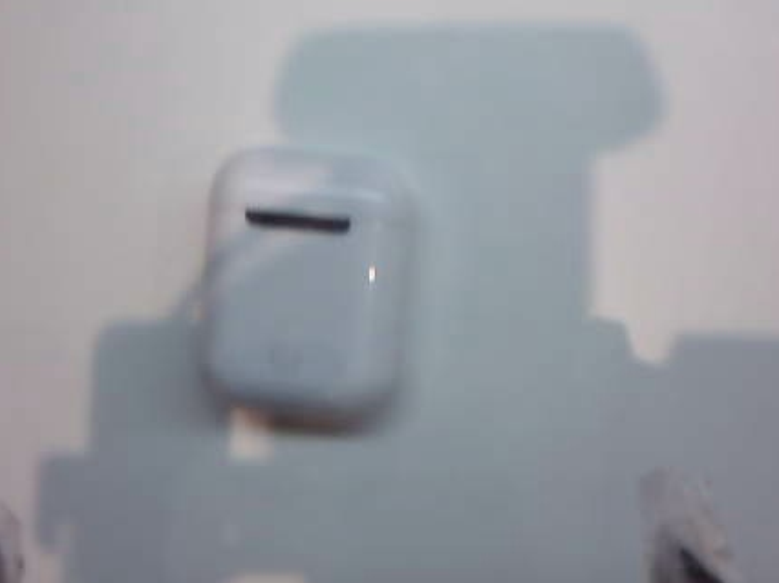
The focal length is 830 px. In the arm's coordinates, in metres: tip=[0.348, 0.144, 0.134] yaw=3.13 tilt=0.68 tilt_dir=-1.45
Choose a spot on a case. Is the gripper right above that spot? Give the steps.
Case: pixel (306, 286)
Spot straight below the gripper: (412, 442)
Gap right in the picture ≈ -0.020 m
Gap up in the picture ≈ 0.034 m
Picture right, in the arm's axes = (cos(yaw), sin(yaw)) = (cos(3.13), sin(3.13)) = (-1.000, 0.012)
Picture up, in the arm's axes = (-sin(yaw), cos(yaw)) = (-0.012, -1.000)
Move = gap right × picture right + gap up × picture up = -0.020 × (-1.000, 0.012) + 0.034 × (-0.012, -1.000) = (0.020, -0.034) m
Goal = tip + move = (0.348, 0.144) + (0.020, -0.034) = (0.368, 0.110) m
Length of the move = √(0.020² + (-0.034)²) = 0.039 m
Lined up (within 0.02 m)? 0.039 ≥ 0.02, so no
